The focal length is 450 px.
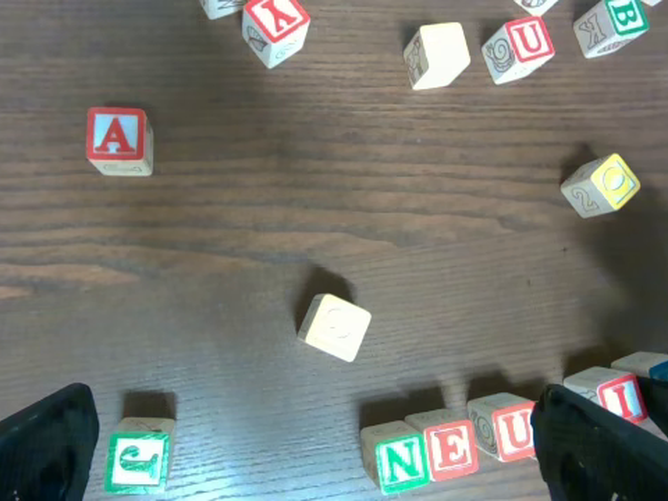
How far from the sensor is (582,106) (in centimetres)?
35.0

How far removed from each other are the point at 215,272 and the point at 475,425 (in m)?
0.19

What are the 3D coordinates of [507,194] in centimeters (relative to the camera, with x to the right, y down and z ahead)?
(12.2, -4.0, 32.6)

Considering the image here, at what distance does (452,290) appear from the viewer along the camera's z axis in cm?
30.8

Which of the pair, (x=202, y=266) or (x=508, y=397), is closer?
(x=202, y=266)

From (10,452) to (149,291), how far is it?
201 mm

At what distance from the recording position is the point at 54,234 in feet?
0.83

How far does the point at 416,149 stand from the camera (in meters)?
0.31

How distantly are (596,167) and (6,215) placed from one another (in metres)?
0.37

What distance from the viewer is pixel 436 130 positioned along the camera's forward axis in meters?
0.32

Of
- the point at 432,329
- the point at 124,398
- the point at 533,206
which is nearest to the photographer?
the point at 124,398

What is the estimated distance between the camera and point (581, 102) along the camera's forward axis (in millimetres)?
350

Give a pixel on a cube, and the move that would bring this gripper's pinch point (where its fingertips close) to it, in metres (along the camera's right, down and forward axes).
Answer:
(118, 139), offset (-0.109, -0.093, 0.139)

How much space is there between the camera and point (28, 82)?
0.26m

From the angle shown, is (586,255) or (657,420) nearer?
(657,420)

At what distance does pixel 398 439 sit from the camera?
0.847ft

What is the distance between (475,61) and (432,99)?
4.7 centimetres

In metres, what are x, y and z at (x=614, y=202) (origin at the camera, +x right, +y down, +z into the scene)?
(0.187, -0.032, 0.310)
